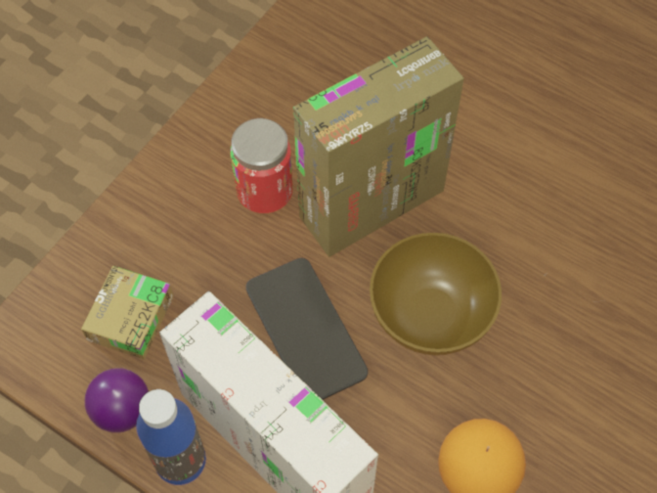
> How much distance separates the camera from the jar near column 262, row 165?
1083 mm.
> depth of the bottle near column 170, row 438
925 mm.
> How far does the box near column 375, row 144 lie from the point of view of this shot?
1002 mm.
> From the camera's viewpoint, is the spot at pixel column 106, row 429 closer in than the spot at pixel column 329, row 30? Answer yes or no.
Yes.
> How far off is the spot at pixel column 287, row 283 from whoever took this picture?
1122 mm.
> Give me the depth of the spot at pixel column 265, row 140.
1094 mm.
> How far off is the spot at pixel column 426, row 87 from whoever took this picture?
994 mm.
